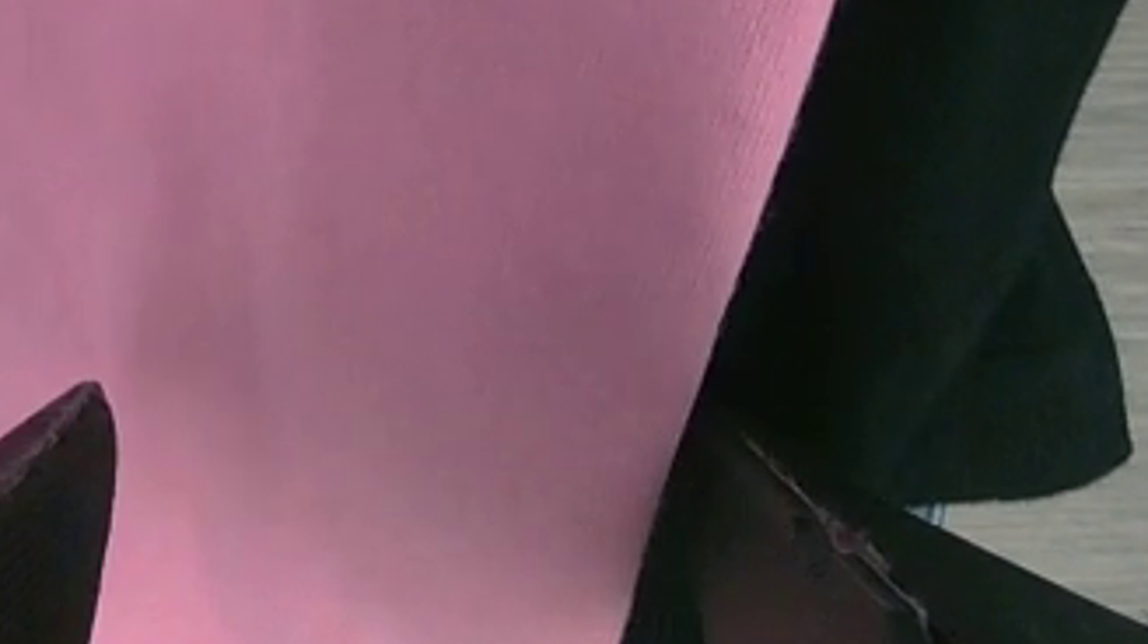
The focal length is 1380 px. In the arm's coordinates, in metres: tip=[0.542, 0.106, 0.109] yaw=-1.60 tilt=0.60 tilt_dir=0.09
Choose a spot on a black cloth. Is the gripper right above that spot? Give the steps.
Black cloth: pixel (915, 341)
Going straight down, the gripper lands at: (409, 420)
Offset right in the image ≈ 0.047 m
Offset up in the image ≈ 0.017 m
Image right, in the arm's axes = (cos(yaw), sin(yaw)) = (cos(-1.60), sin(-1.60)) = (-0.029, -1.000)
Image up, in the arm's axes = (-sin(yaw), cos(yaw)) = (1.000, -0.029)
Move = offset right × image right + offset up × image up = 0.047 × (-0.029, -1.000) + 0.017 × (1.000, -0.029) = (0.016, -0.047) m
New position = tip + move = (0.542, 0.106) + (0.016, -0.047) = (0.558, 0.059) m
Length of the move = √(0.016² + (-0.047)²) = 0.050 m
Lined up (within 0.02 m)? 0.050 ≥ 0.02, so no
